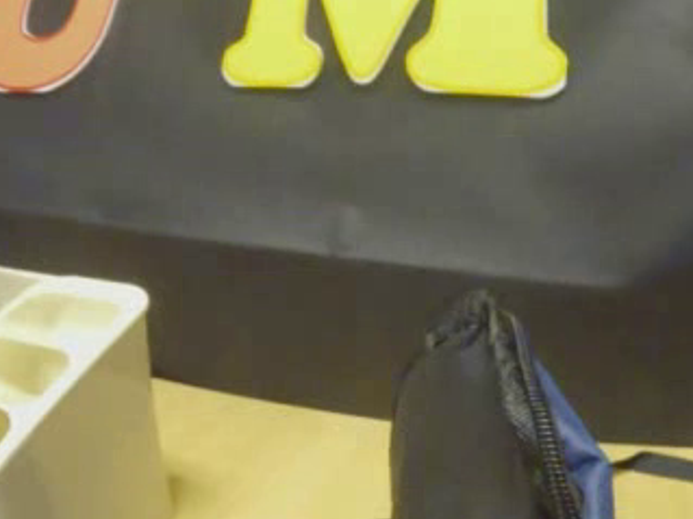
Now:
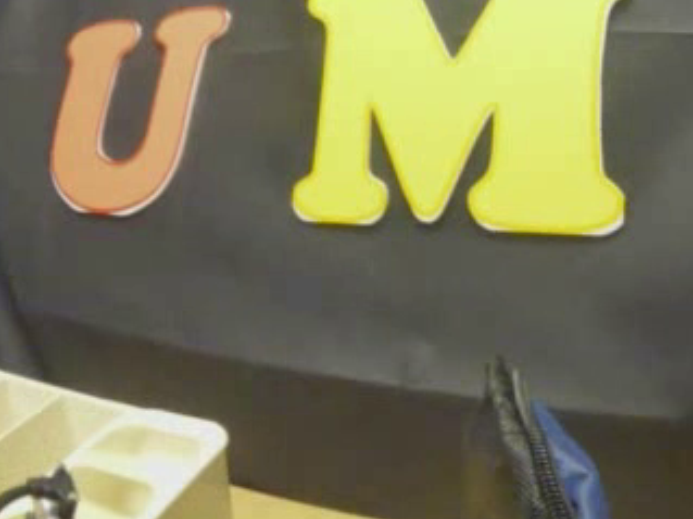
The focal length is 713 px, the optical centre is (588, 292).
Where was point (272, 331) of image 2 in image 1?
[193, 203]
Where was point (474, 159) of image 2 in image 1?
[415, 20]
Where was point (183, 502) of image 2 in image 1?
[99, 371]
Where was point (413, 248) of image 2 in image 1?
[346, 110]
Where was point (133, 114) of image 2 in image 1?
out of view
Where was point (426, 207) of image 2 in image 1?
[362, 68]
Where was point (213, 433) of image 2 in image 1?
[133, 296]
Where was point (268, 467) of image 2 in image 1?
[187, 349]
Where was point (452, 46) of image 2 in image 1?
out of view
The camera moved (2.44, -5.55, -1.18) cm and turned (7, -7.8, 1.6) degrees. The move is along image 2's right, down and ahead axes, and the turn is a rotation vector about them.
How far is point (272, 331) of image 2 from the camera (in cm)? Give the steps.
In image 1: (193, 203)
Lens distortion: too large to triangulate
Depth ≈ 68.9 cm
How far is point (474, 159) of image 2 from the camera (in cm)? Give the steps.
In image 1: (415, 20)
Lens distortion: too large to triangulate
Depth ≈ 64.3 cm
